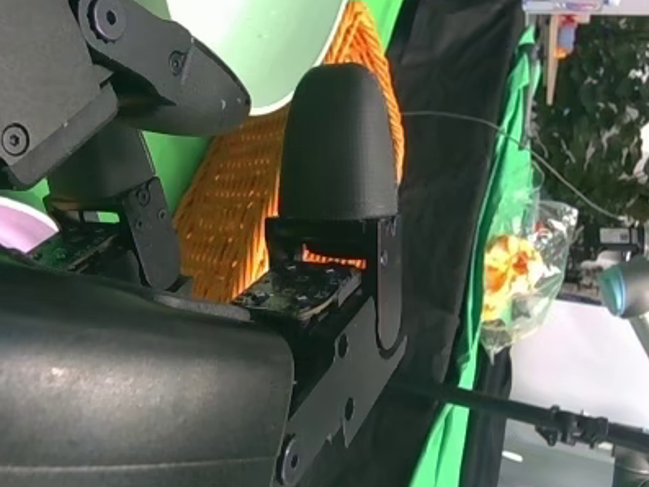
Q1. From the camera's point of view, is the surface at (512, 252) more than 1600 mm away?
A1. no

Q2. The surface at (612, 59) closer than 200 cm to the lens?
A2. no

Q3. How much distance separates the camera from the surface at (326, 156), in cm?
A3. Roughly 15.7 cm from the viewpoint.

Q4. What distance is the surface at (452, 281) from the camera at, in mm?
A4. Looks like 1008 mm.

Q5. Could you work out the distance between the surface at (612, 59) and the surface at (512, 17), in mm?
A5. Roughly 4291 mm.

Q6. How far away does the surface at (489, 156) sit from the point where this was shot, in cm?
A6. It's roughly 109.1 cm from the lens.

